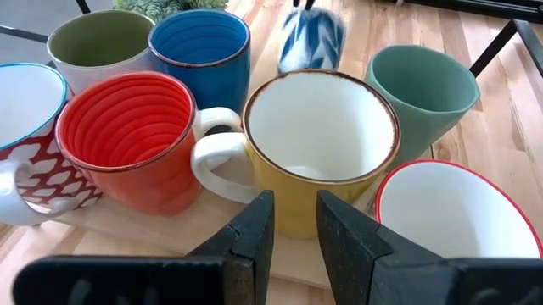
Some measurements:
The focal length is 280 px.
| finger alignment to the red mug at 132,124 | left 0.124 m; up 0.004 m |
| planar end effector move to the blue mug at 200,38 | left 0.082 m; up 0.071 m |
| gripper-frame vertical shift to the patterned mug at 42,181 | down 0.029 m |
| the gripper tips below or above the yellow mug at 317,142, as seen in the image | below |
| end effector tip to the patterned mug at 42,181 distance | 0.193 m |
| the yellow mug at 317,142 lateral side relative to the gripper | right |
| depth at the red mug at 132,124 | 0.220 m |
